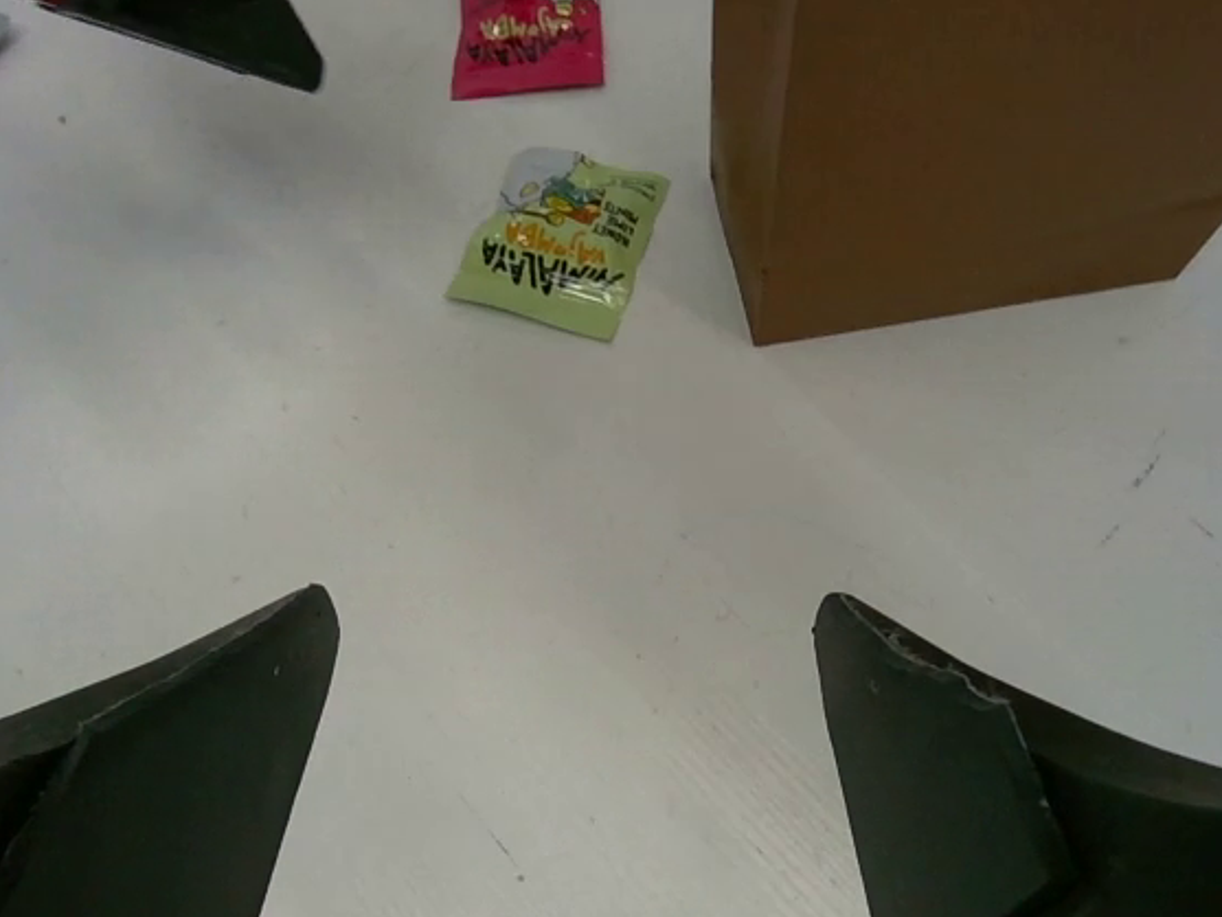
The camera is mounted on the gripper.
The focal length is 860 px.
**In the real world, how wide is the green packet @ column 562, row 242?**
approx. 7.9 centimeters

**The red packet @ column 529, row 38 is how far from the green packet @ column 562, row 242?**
approx. 15.4 centimeters

